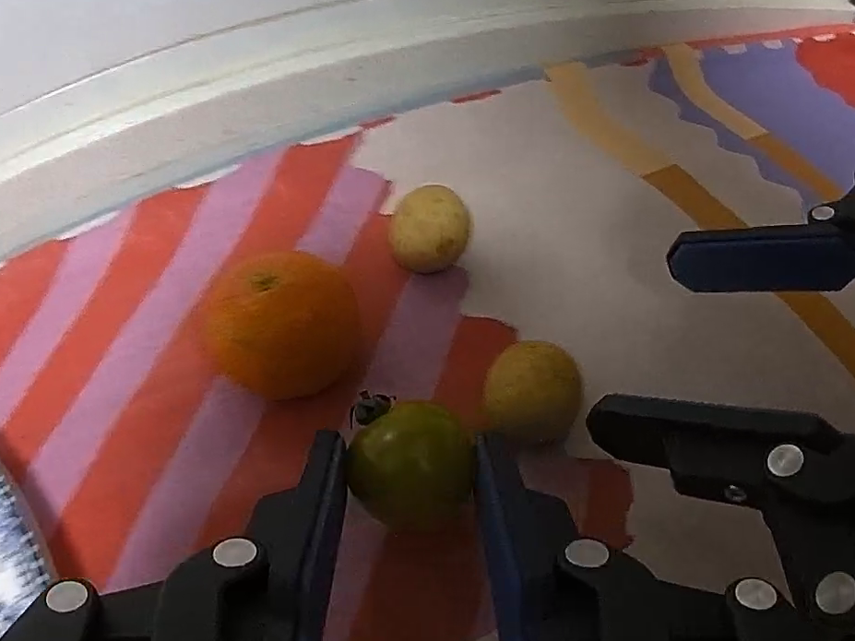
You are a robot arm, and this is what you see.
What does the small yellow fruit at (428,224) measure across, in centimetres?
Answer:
Something like 2.6 centimetres.
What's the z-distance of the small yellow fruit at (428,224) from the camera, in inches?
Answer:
The camera is 6.9 inches from the small yellow fruit at (428,224).
